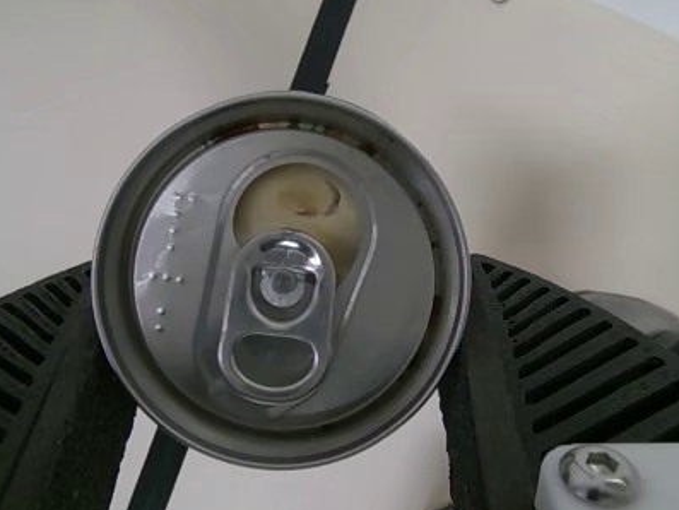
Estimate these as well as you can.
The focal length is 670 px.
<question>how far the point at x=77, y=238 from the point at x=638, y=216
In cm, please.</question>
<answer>32.2 centimetres</answer>
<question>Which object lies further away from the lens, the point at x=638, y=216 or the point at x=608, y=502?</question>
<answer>The point at x=638, y=216</answer>
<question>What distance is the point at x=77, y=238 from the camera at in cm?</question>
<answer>34.9 centimetres</answer>
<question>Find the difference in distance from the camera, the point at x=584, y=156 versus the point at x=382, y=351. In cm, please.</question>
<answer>30.3 centimetres</answer>
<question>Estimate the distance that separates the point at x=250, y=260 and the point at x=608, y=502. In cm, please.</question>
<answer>5.4 centimetres</answer>
